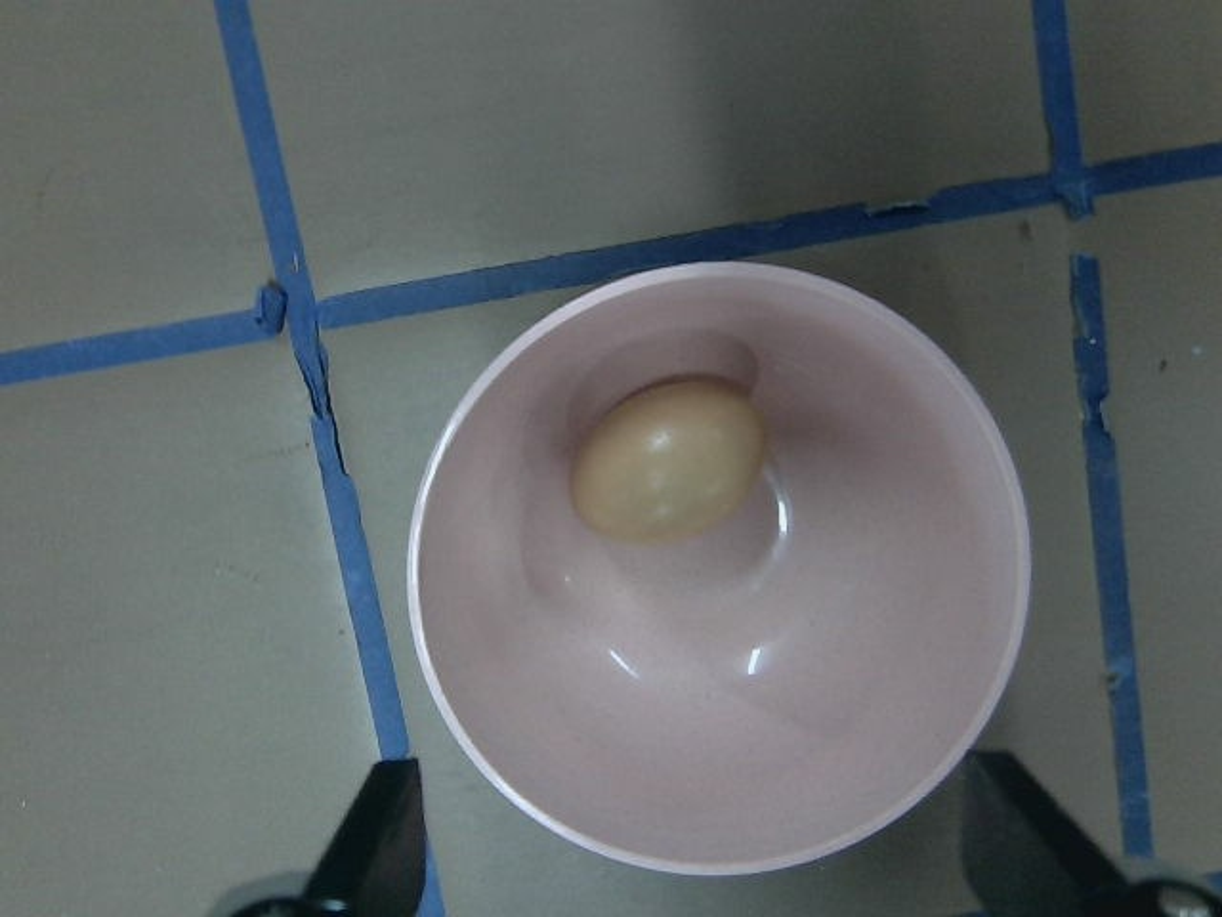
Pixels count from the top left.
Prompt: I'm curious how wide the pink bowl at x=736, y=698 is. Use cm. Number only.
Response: 14.6

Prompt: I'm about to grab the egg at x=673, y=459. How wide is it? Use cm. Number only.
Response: 5.9

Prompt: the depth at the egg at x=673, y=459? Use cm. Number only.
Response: 24.4

